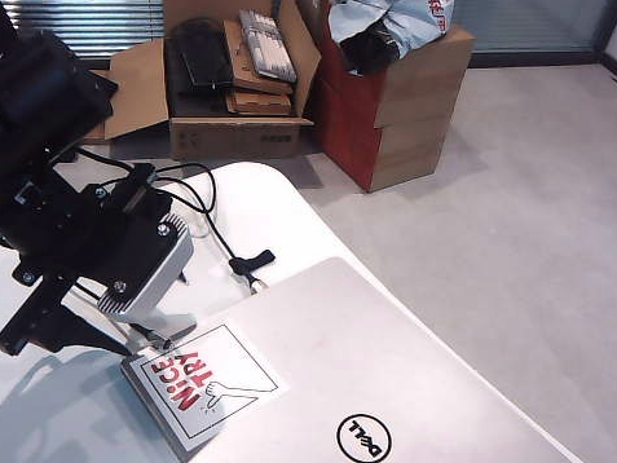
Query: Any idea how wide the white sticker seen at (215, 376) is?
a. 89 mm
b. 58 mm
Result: a.
